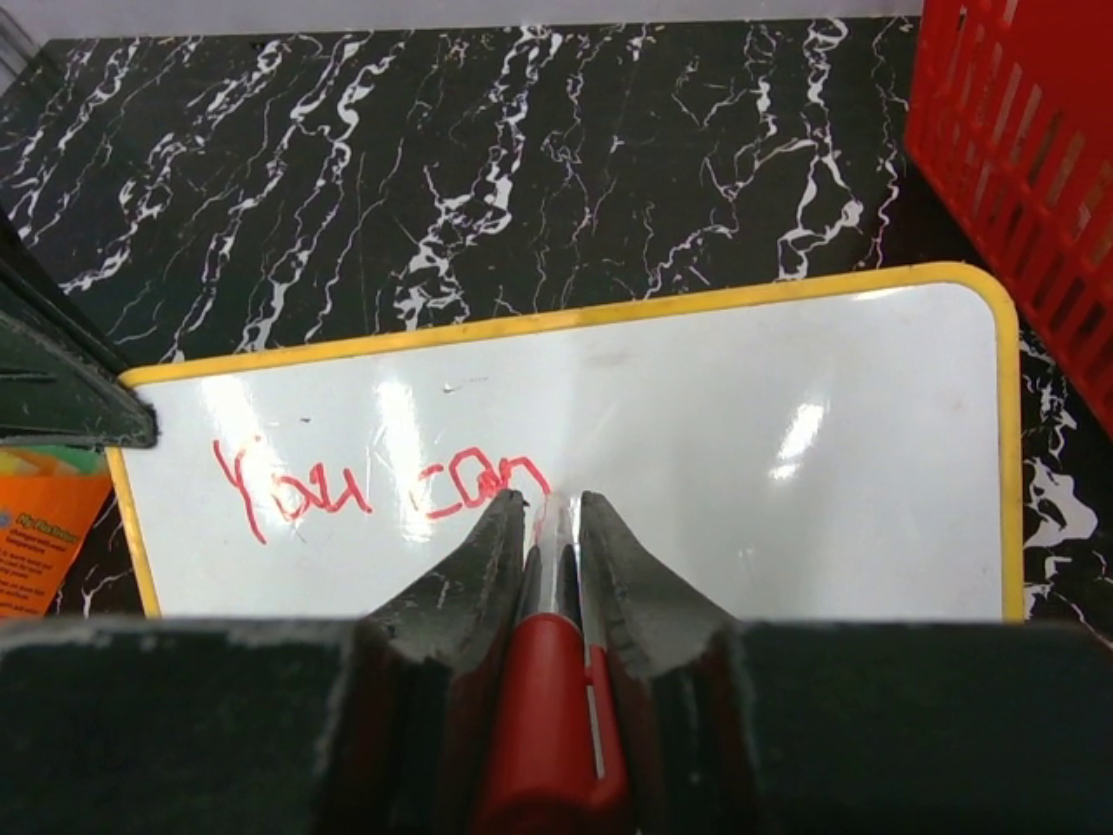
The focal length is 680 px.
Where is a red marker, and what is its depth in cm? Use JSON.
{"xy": [543, 787], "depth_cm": 6.3}
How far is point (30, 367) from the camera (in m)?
0.221
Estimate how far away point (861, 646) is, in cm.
3.3
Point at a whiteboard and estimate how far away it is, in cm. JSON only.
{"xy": [806, 442], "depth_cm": 20.3}
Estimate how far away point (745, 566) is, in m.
0.209
